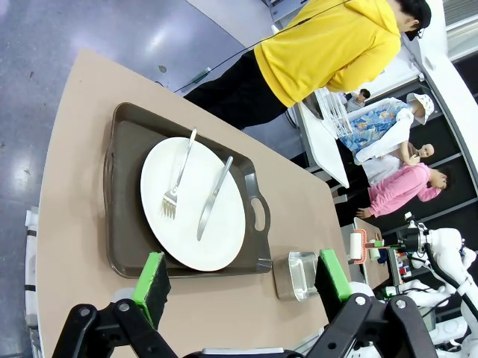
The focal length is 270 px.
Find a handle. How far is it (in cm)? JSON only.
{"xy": [195, 130], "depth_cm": 51.8}
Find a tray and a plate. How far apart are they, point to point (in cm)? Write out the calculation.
Tray: pixel (138, 130), depth ≈ 45.7 cm
Plate: pixel (211, 253), depth ≈ 47.6 cm
Difference across the image ≈ 25.8 cm
Depth difference = 47.6 - 45.7 = 1.9 cm
Distance = √(difference across the image² + depth difference²) = √(25.8² + 1.9²) = 25.9 cm
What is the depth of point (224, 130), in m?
0.692
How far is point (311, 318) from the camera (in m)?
0.705
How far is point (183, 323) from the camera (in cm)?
39.0
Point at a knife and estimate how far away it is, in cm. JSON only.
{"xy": [210, 203], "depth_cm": 52.4}
